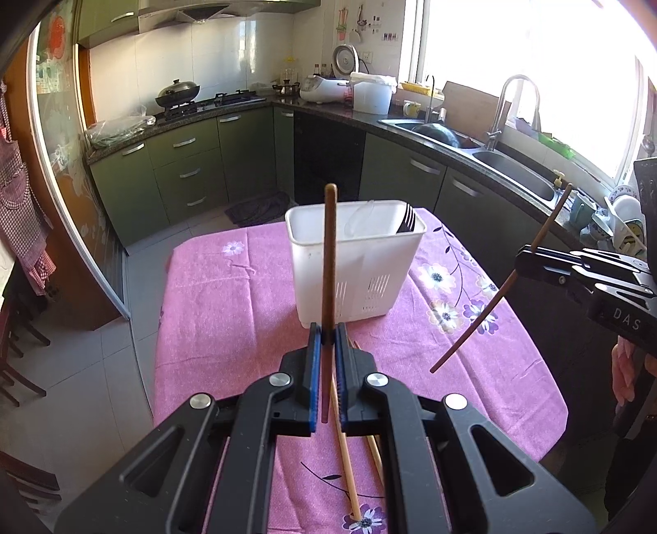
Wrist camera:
How far into the scene is the pink flowered tablecloth located at (230, 312), counting from the camera? Report lengths in cm.
=> about 35.1 cm
Measure the straight-line distance from the dark brown chopstick located at (329, 255) to the wok located at (179, 93). Report lengths in cm.
=> about 174.8 cm
Which lies at the greater depth: the point at (142, 380) or the white plastic utensil holder located at (355, 269)?
=> the point at (142, 380)
Determine whether the point at (159, 148) is located at a distance greater than 200 cm from the camera.
=> no
How much is the distance from the white plastic utensil holder located at (355, 269) to the pink flowered tablecloth located at (230, 312)? Report lengths in cm.
=> about 20.2 cm
Which of the point at (294, 122) or the dark brown chopstick located at (329, 255) is the shorter distance from the camera?
=> the dark brown chopstick located at (329, 255)
depth of the wok located at (179, 93)
Report lengths in cm.
=> about 109.7 cm
